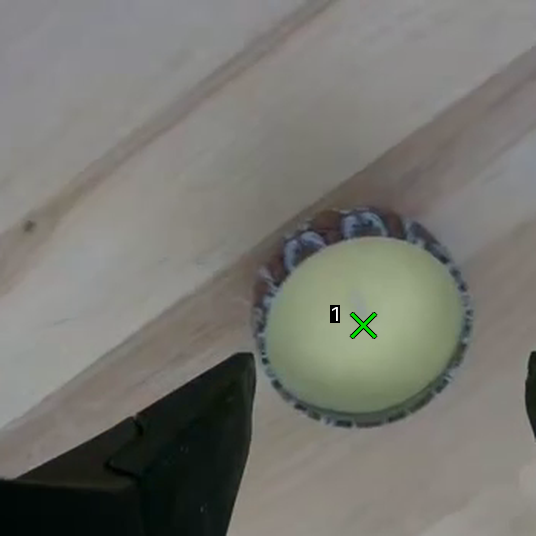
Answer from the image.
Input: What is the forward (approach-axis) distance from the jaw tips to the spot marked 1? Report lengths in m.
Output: 0.031 m from the fingertips.
